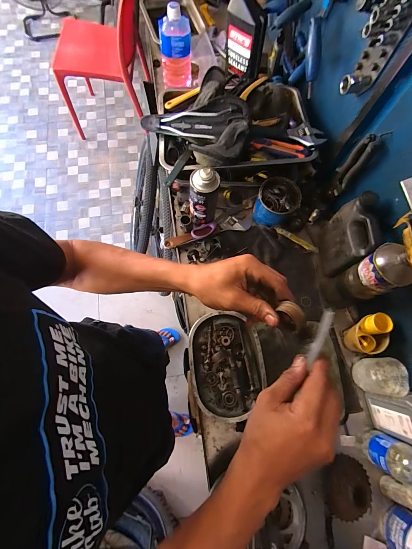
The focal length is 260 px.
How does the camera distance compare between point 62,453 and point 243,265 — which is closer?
point 62,453

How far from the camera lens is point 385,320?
51.9 cm

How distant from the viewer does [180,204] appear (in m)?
0.699

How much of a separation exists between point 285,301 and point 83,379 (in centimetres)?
23.8

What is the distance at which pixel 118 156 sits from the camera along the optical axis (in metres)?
1.793

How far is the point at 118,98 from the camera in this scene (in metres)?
1.975

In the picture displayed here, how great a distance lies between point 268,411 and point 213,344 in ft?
1.011

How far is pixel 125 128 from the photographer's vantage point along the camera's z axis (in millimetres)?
1869

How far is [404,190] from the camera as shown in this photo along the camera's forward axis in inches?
17.71

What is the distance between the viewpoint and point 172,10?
635 millimetres

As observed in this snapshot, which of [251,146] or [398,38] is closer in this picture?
[398,38]

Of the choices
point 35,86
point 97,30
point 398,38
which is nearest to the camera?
point 398,38

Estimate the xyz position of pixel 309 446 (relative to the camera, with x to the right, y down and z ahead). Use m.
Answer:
(0.095, 0.157, 0.237)

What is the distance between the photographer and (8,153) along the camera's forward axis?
172.5 centimetres

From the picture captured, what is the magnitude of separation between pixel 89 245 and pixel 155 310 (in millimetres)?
1072

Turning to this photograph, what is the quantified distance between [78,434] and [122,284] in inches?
8.16

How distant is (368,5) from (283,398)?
0.693 m

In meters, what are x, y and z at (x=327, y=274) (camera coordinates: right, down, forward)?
(0.303, 0.000, 0.652)

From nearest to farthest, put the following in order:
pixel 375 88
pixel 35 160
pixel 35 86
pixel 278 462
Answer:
pixel 278 462 < pixel 375 88 < pixel 35 160 < pixel 35 86

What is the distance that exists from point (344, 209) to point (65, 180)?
5.678 ft

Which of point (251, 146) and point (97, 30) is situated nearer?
point (251, 146)

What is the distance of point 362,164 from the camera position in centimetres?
55.2

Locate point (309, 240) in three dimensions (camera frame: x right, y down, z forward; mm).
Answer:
(279, -93, 704)
